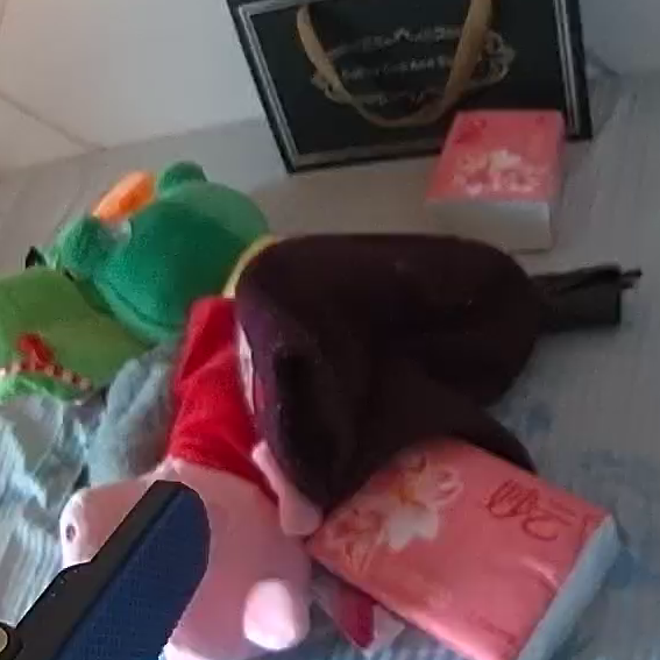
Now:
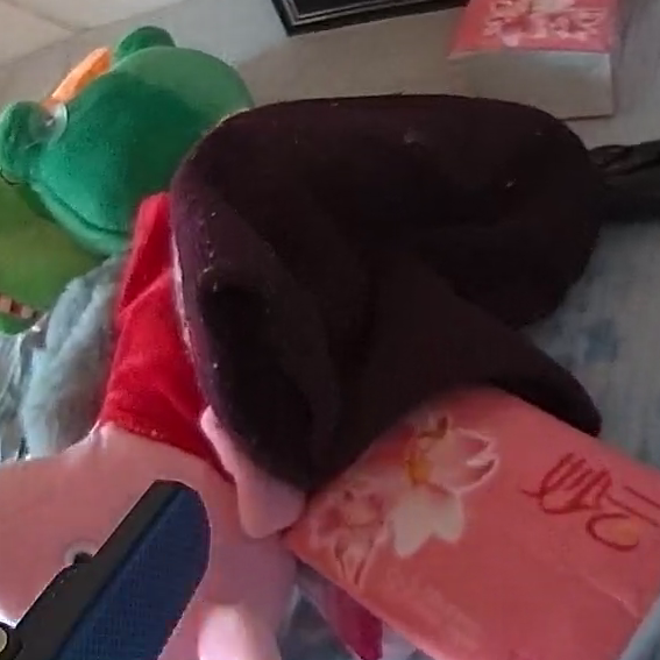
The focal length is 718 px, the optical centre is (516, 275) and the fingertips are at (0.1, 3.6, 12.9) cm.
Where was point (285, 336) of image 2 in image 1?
[323, 395]
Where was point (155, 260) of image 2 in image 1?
[210, 345]
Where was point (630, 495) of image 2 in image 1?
[552, 505]
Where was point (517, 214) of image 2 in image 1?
[477, 326]
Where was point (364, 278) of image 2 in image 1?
[369, 365]
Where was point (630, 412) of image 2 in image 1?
[559, 467]
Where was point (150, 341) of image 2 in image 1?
[212, 401]
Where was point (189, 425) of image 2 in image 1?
[244, 459]
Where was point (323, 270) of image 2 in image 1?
[341, 358]
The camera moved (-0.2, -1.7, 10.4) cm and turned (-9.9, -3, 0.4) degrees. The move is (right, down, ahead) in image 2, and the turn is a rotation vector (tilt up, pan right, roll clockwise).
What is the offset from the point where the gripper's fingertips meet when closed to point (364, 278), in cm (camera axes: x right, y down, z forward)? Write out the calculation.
In image 1: (369, 365)
Lens distortion: too large to triangulate
Depth ≈ 24.4 cm
Right of the camera = (x − centre x) × depth ÷ focal length = (364 − 516) × 24.4 ÷ 718 = -5.2 cm
Down from the camera = (y − centre y) × depth ÷ focal length = (278 − 275) × 24.4 ÷ 718 = 0.1 cm
From the fingertips = (right, down, depth) − fingertips = (-5.2, 0.1, 24.4) − (0.1, 3.6, 12.9) = (-5.3, -3.5, 11.5) cm
Is that point where the fingertips would close? no
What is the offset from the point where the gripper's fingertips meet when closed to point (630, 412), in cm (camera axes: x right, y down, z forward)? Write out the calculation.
In image 1: (559, 467)
Lens distortion: small
Corrected for the turn = (559, 467) rotated by (9.9, 3, -0.4) degrees = (596, 339)
Shift in y = 339 − 412 = -73 px
Pixels from centre = 339 − 275 = 64 px
Depth = (focal length × move down − pixels from centre × move ahead) ÷ shift = (718 × (-1.7) − 64 × 10.4) ÷ (-73) = (-1220.6 − 665.6) ÷ (-73) = -1886.2 ÷ (-73) = 25.8 cm
Right of the camera ≈ 4.2 cm
Down from the camera ≈ 5.1 cm
From the fingertips = (right, down, depth) − fingertips = (4.2, 5.1, 25.8) − (0.1, 3.6, 12.9) = (4.1, 1.5, 12.9) cm
Is that point where the fingertips would close? no
